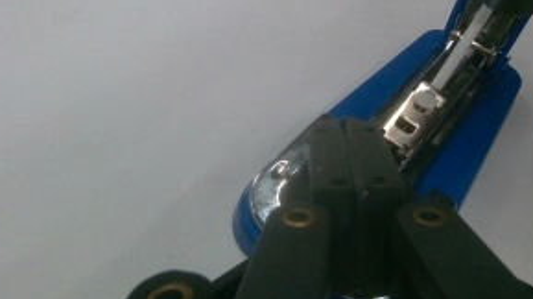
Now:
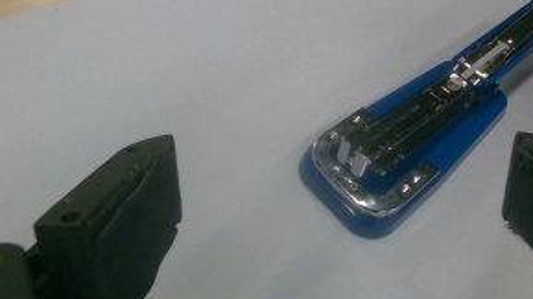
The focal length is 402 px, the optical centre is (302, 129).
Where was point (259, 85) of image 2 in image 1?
[164, 93]
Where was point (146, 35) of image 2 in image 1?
out of view
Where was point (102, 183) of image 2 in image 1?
on the gripper
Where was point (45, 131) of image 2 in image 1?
out of view
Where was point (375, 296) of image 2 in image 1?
out of view
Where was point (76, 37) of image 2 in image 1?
out of view
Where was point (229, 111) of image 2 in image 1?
[117, 140]
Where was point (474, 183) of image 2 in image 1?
[497, 208]
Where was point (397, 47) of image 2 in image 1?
[359, 19]
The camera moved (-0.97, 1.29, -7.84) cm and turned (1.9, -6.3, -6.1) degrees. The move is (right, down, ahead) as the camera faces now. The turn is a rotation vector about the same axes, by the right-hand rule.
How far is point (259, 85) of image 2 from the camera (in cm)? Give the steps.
Match in image 1: (164, 93)
Lens distortion: small
With the camera's turn undone = (164, 93) rotated by (-1.9, 6.3, 6.1) degrees = (216, 96)
Shift in x = 216 − 259 = -43 px
Pixels from centre = 216 − 302 = -86 px
Depth = (focal length × move right − pixels from centre × move ahead) / shift = (402 × (-0.97) − (-86) × (-7.84)) / (-43) = (-389.94 − 674.24) / (-43) = -1064.18 / (-43) = 24.7 cm
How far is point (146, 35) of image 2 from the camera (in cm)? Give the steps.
Match in image 1: out of view, so can't triangulate
Depth by eye ≈ 26.4 cm
